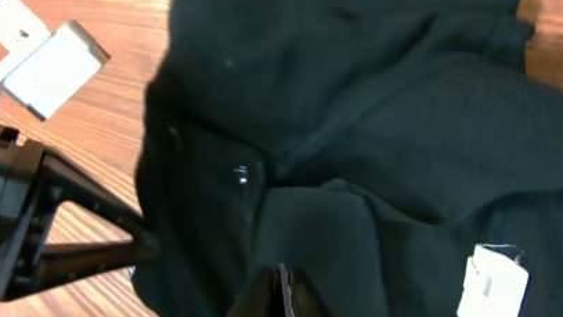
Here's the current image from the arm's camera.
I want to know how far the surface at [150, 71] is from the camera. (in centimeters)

approx. 30.5cm

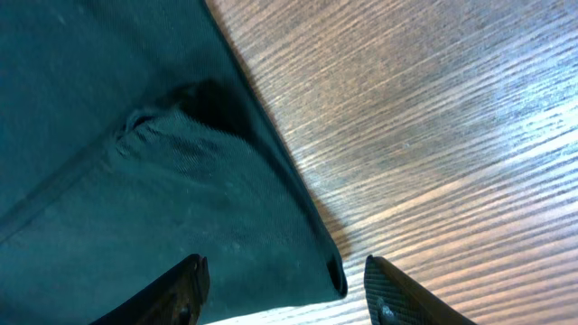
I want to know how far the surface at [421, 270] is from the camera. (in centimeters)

approx. 15.4cm

